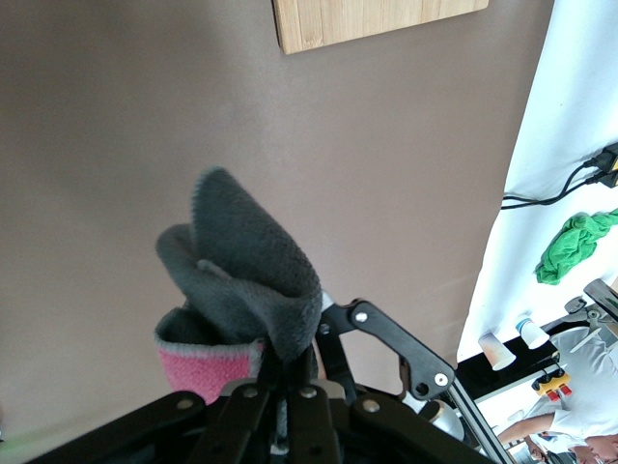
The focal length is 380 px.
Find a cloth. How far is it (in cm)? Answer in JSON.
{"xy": [574, 246], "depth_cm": 85.7}
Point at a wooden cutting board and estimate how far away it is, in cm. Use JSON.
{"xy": [310, 24], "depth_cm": 36.4}
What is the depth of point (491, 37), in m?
0.45
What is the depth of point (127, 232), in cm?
45.1
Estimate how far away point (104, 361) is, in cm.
57.6
